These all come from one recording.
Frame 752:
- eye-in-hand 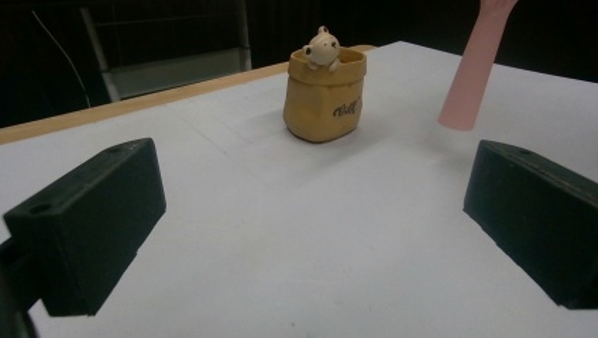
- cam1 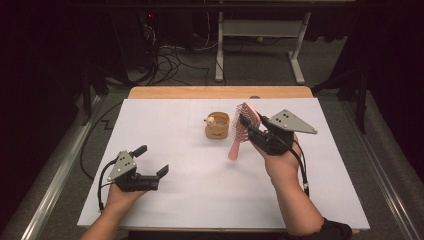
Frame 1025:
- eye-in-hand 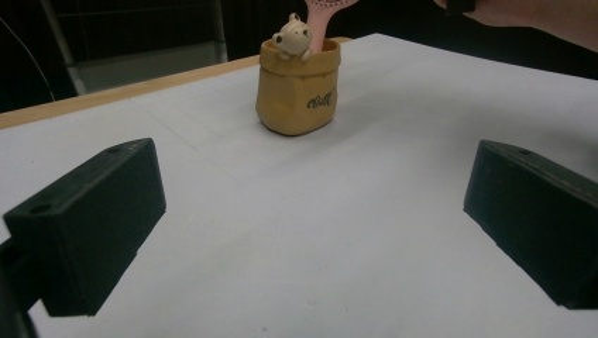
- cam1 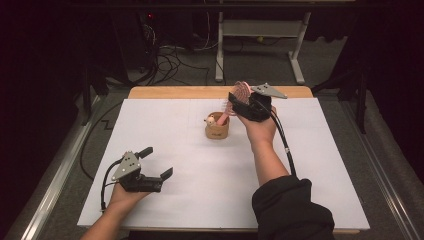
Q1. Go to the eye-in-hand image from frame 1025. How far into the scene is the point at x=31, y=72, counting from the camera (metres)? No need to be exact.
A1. 1.24 m

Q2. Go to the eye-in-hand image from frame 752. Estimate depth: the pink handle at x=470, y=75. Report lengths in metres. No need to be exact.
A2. 0.26 m

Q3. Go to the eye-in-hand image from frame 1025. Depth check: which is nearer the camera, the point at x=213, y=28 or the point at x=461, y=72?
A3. The point at x=461, y=72

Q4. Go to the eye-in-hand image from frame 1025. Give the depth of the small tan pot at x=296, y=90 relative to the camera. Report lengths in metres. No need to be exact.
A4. 0.27 m

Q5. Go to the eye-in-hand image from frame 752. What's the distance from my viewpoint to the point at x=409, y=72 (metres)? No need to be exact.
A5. 0.51 m

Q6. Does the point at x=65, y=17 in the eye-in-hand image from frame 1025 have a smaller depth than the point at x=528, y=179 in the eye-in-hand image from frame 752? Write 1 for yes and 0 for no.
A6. 0

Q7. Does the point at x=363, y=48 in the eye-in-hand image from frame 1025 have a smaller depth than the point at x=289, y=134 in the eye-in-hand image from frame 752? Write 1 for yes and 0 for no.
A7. 0

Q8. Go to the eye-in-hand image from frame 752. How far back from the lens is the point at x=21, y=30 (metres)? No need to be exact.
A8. 1.17 m

